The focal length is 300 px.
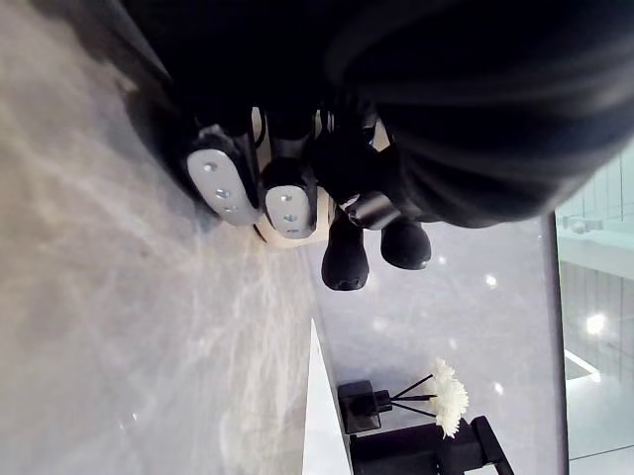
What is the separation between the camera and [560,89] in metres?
0.043

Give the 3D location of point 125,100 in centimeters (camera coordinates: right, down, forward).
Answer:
(-4.5, -3.4, 6.7)

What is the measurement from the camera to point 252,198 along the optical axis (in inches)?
3.77

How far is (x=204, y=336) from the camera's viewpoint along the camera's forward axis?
0.089 m

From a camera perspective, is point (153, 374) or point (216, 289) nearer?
point (153, 374)

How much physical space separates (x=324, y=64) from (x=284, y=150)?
34 millimetres

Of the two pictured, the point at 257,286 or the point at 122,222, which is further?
the point at 257,286

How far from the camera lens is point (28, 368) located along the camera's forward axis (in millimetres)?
41

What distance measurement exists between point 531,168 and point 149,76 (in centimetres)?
8.9

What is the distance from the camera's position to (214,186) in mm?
88

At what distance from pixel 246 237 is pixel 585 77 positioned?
11.8 cm

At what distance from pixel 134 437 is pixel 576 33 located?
0.097m

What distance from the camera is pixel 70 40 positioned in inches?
2.10

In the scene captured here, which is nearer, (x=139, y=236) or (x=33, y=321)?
(x=33, y=321)

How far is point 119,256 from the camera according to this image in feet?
0.192

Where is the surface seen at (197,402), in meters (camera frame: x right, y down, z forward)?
(-0.035, 0.041, 0.081)

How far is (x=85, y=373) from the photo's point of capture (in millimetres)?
49

